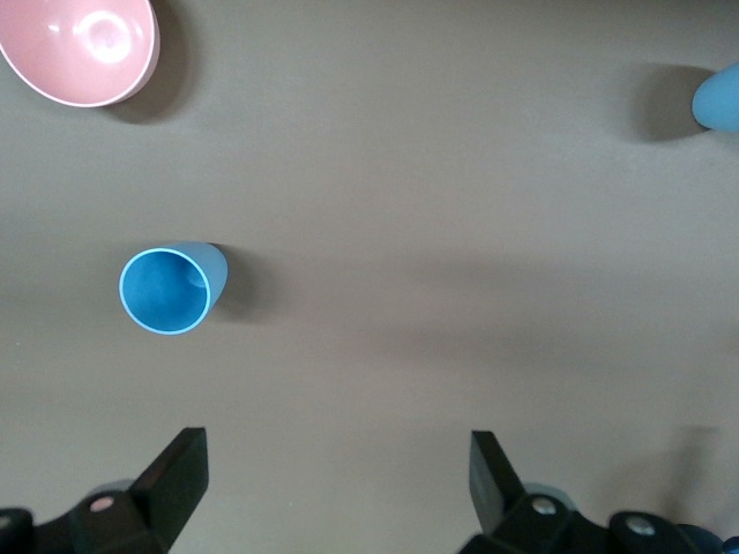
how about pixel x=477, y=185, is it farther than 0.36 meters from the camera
Yes
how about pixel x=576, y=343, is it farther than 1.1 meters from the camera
No
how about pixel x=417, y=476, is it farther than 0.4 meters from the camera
Yes
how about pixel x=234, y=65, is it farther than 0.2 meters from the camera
Yes
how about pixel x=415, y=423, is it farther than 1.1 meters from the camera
No
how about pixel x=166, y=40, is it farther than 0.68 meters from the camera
No
